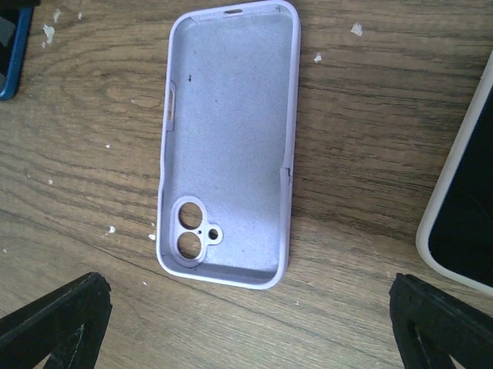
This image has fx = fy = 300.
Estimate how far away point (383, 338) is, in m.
0.142
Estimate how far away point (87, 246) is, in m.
0.208
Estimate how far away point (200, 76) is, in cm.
17.8
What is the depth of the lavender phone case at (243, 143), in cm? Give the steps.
Actual span ≈ 7.8 cm
Edge pixels: (161, 139), (294, 146)
Apparent span = √((294 - 161)² + (146 - 139)²) = 133 px
Depth = focal length × actual span / apparent span = 300 × 7.8 / 133 = 17.6 cm
